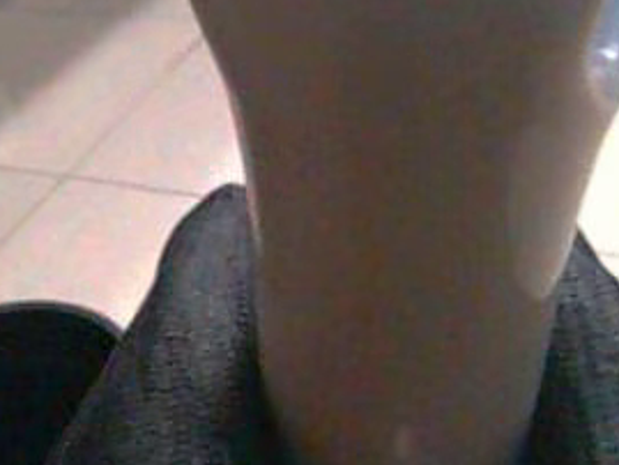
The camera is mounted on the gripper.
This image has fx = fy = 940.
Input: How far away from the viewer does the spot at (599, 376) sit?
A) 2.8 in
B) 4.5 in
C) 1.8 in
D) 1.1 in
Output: A)
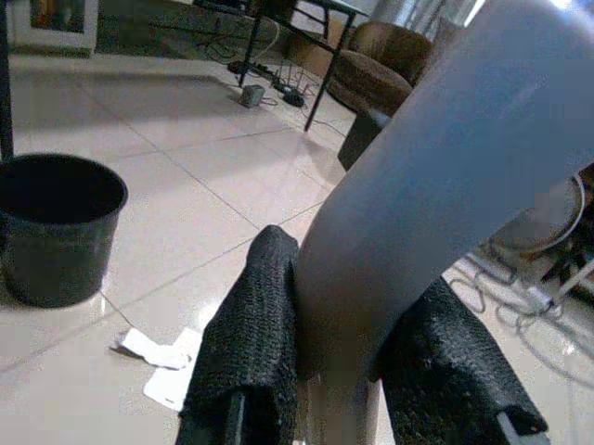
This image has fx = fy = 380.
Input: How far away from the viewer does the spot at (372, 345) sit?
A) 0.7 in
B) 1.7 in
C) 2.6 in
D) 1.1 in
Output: C)
